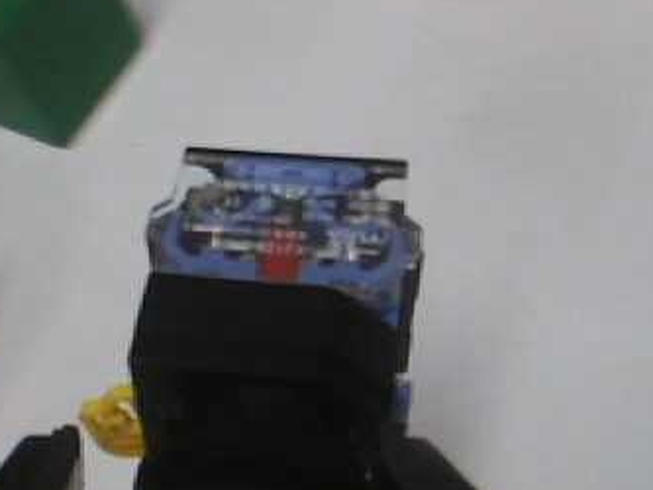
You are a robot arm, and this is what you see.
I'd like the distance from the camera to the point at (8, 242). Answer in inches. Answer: 11.1 inches
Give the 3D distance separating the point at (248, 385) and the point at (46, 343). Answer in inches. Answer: 6.6 inches
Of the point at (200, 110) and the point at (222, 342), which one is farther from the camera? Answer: the point at (200, 110)
